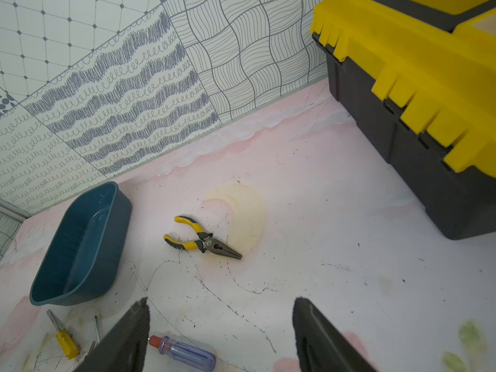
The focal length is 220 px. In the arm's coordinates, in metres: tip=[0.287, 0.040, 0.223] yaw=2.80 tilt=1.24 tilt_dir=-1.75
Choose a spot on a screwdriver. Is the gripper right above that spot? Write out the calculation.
Screwdriver: at (71, 350)
Where the gripper would land: (298, 364)
Error right in the image ≈ -0.358 m
Error up in the image ≈ 0.024 m
Image right, in the arm's axes = (cos(yaw), sin(yaw)) = (cos(2.80), sin(2.80)) = (-0.942, 0.335)
Image up, in the arm's axes = (-sin(yaw), cos(yaw)) = (-0.335, -0.942)
Move = error right × image right + error up × image up = -0.358 × (-0.942, 0.335) + 0.024 × (-0.335, -0.942) = (0.329, -0.143) m
New position = tip + move = (0.287, 0.040) + (0.329, -0.143) = (0.616, -0.103) m
Distance to move = √(0.329² + (-0.143)²) = 0.359 m
Lined up (within 0.02 m)? 0.359 ≥ 0.02, so no
